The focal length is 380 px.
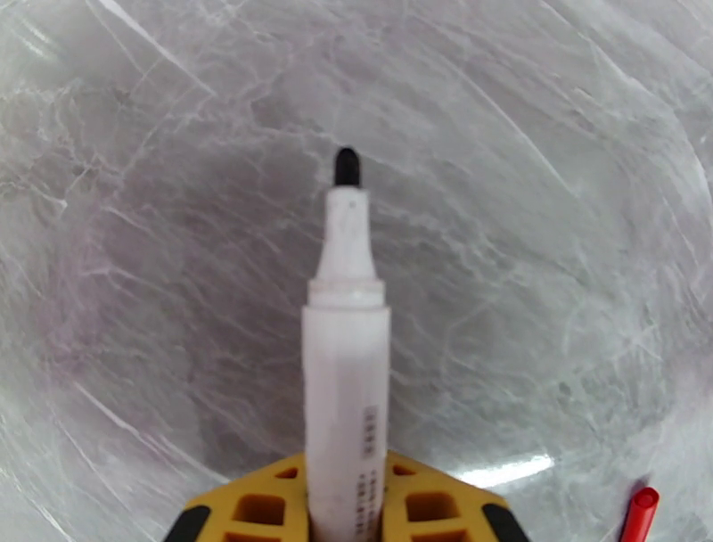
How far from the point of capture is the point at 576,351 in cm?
11.0

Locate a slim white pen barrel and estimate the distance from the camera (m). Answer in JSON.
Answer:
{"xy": [346, 383], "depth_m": 0.055}

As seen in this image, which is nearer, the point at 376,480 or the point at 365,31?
the point at 376,480

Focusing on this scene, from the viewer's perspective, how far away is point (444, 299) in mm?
109

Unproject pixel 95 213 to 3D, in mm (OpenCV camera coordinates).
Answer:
(-87, -24, 105)

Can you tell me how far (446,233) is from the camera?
108 millimetres

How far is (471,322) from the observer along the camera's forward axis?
0.358ft

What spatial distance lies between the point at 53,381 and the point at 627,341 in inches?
8.79

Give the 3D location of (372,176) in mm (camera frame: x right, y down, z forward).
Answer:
(7, -31, 107)

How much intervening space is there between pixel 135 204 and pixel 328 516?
106mm

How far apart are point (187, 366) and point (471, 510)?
90 mm

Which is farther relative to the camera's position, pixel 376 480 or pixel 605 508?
pixel 605 508

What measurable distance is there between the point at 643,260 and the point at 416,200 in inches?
3.84

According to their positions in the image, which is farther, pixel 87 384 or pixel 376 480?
pixel 87 384

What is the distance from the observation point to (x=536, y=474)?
11.1 cm

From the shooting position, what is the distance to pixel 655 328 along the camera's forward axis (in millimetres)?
112

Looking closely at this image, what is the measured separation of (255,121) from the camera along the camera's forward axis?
106mm

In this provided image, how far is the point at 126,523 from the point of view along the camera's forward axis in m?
0.107
